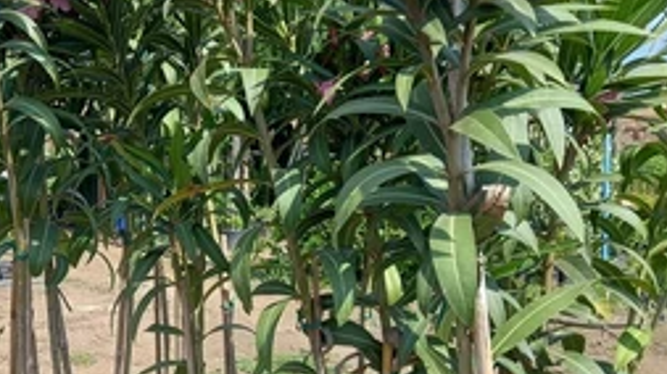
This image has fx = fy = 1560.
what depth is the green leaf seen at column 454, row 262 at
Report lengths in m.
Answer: approximately 1.71 m
